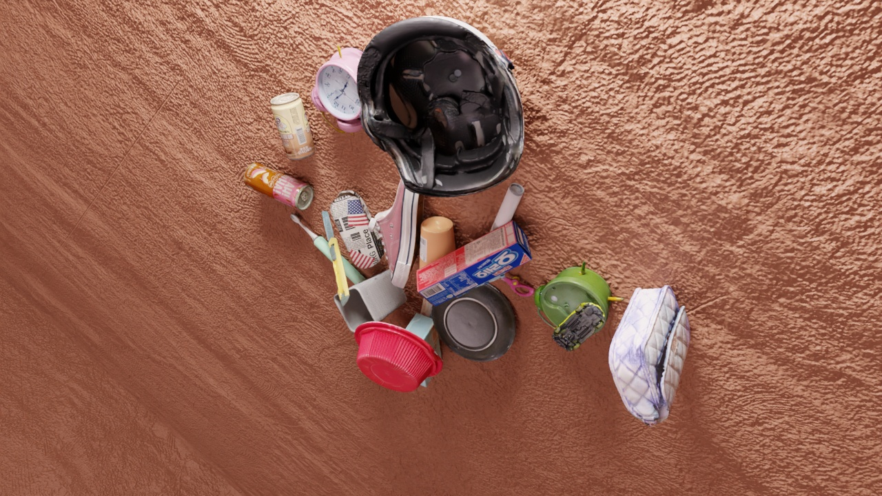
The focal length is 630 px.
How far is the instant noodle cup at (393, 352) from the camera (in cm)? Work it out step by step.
Edge pixels: (356, 328), (438, 373)
Physical size ≈ 18.9 cm
Size in pixels = √((438 - 356)² + (373 - 328)²) = 94 px
Depth = focal length × physical size / size in pixels = 630 × 18.9 / 94 = 126.7 cm
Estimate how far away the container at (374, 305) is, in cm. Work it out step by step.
Edge pixels: (344, 320), (402, 288)
Physical size ≈ 13.8 cm
Size in pixels = √((402 - 344)² + (320 - 288)²) = 66 px
Depth = focal length × physical size / size in pixels = 630 × 13.8 / 66 = 131.7 cm
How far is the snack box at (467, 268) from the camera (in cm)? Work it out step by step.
Edge pixels: (419, 293), (526, 237)
Physical size ≈ 21.1 cm
Size in pixels = √((526 - 419)² + (293 - 237)²) = 121 px
Depth = focal length × physical size / size in pixels = 630 × 21.1 / 121 = 109.9 cm
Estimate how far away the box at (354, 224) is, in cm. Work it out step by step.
Edge pixels: (340, 191), (374, 266)
Physical size ≈ 16.3 cm
Size in pixels = √((374 - 340)² + (266 - 191)²) = 82 px
Depth = focal length × physical size / size in pixels = 630 × 16.3 / 82 = 125.2 cm
